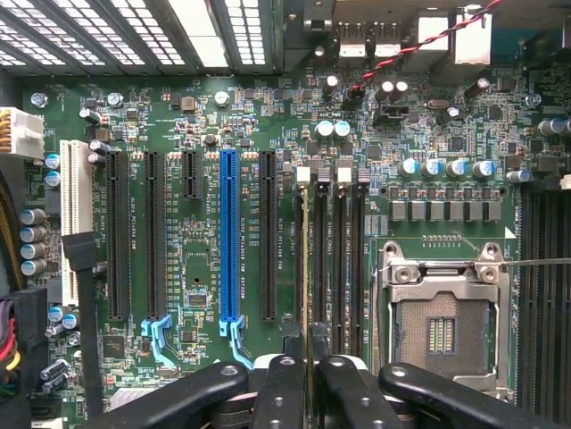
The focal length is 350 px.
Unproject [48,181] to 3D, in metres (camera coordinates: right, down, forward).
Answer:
(-0.125, -0.020, 0.185)

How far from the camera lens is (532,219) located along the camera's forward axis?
0.191 m

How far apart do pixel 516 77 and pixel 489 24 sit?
4.6cm

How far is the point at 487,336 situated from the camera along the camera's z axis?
0.633 feet

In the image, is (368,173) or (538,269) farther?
(538,269)

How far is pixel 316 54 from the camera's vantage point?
0.181 m

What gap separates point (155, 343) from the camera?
0.181 meters

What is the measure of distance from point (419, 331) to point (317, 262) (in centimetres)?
6.8

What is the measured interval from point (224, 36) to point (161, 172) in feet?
0.255

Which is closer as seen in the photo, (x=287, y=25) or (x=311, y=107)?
(x=287, y=25)

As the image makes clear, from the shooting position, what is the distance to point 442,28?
16.3 cm

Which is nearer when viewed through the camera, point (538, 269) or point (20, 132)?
point (20, 132)

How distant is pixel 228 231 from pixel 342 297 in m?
0.071

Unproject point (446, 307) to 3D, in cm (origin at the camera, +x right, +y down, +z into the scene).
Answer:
(8.9, 4.8, 19.1)

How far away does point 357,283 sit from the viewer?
0.192m

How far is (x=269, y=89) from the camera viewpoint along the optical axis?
19.2 centimetres

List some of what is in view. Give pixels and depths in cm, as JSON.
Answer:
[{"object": "green motherboard", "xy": [204, 134], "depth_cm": 19.2}]

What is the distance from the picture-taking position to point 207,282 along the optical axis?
194mm
